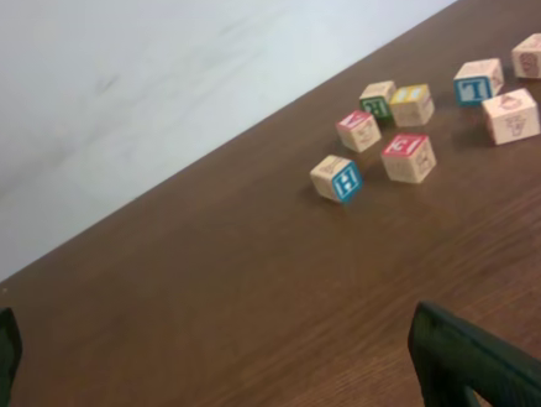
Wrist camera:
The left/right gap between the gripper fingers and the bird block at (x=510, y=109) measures 23.2 cm to the right.
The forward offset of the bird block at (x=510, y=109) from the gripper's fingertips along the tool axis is 23.8 cm.
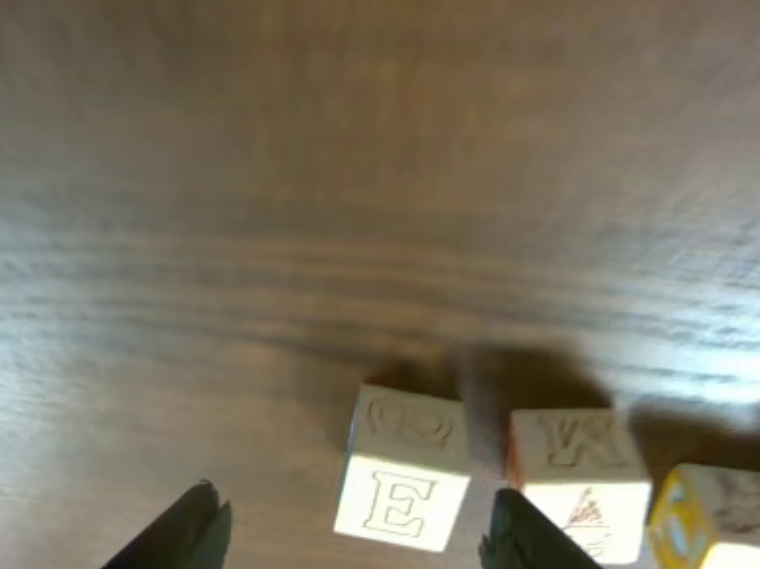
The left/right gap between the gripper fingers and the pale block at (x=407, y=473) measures 1.4 cm to the right.
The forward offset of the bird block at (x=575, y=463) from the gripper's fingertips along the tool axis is 5.7 cm.
